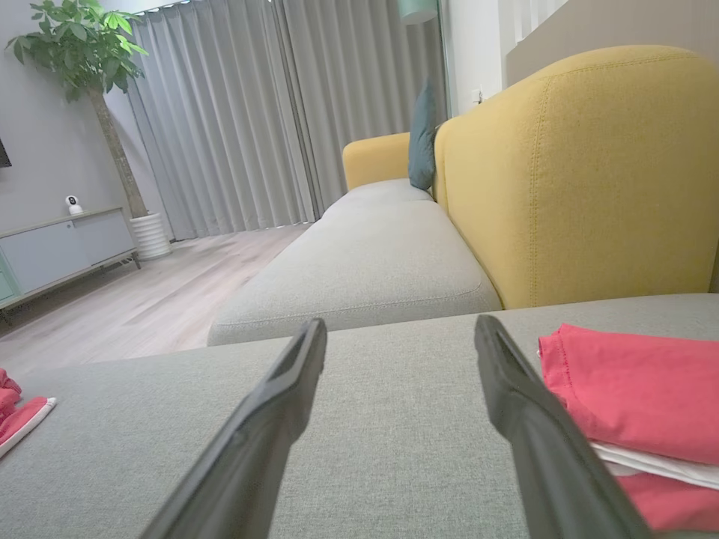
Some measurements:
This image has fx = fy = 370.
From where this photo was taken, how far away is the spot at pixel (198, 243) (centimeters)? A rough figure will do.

380 cm

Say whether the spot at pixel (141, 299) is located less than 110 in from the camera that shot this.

Yes

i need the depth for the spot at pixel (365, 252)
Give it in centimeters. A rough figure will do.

85 cm

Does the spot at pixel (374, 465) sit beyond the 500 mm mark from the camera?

No

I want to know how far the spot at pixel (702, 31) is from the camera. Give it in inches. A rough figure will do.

21 in

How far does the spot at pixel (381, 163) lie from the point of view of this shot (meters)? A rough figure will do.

2.85 m

